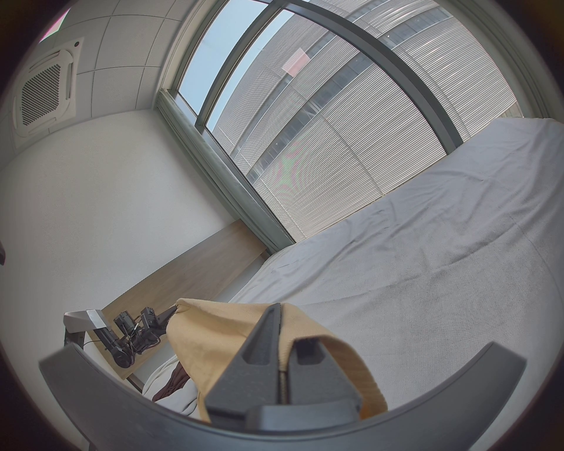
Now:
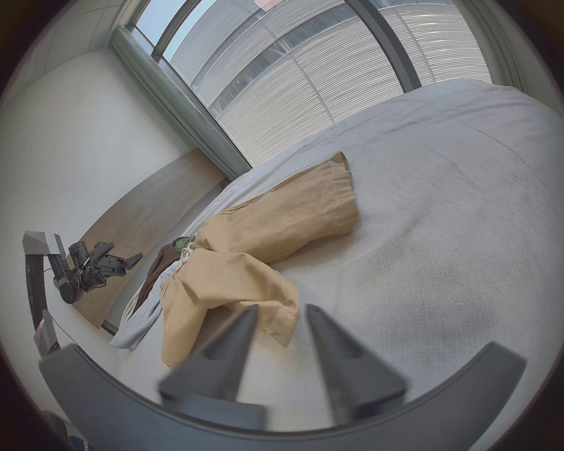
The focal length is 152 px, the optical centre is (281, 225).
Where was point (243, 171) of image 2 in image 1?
[283, 245]
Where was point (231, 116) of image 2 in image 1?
[271, 190]
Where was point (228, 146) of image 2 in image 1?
[269, 220]
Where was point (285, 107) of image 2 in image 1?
[325, 181]
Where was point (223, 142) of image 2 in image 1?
[265, 216]
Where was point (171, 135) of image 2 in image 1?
[215, 205]
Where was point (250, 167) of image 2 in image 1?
[289, 239]
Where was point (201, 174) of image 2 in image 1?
[243, 246]
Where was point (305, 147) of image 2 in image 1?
[352, 241]
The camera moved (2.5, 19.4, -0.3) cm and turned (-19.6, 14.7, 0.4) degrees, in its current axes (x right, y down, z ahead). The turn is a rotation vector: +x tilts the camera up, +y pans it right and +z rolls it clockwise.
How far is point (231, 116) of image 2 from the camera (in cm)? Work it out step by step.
Match in image 1: (271, 190)
Lens distortion: too large to triangulate
Depth ≈ 108.6 cm
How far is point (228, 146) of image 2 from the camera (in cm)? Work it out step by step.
Match in image 1: (269, 220)
Lens distortion: too large to triangulate
Depth ≈ 115.4 cm
